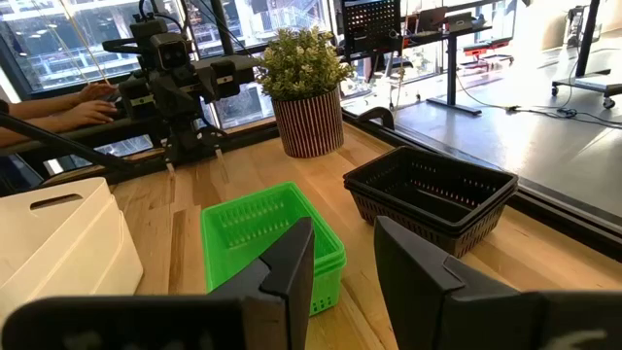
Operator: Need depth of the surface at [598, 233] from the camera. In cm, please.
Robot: I'd say 30.5 cm.
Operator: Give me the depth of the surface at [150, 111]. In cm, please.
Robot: Approximately 52.4 cm.
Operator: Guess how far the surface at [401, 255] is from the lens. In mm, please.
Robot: 79 mm, roughly.
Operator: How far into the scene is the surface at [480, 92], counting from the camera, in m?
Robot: Estimated at 3.482 m.
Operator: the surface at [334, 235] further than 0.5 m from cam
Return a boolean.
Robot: False
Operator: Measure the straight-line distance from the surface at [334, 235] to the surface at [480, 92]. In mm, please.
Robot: approx 3809 mm
